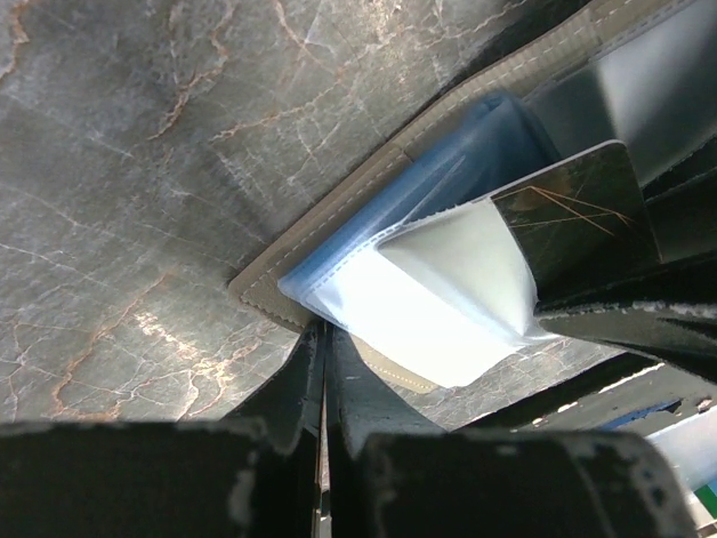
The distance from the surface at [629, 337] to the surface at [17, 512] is 135 mm.
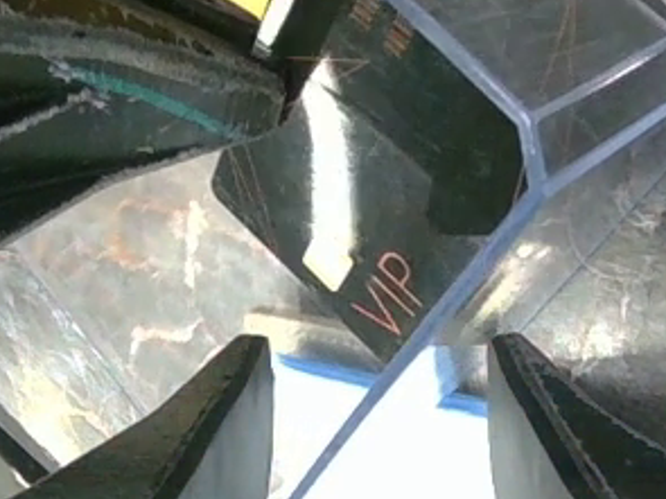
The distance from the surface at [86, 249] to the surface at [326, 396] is 113 mm.
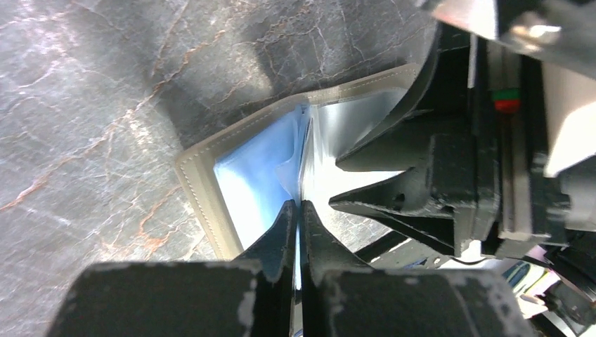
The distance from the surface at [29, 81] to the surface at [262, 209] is 128 mm.
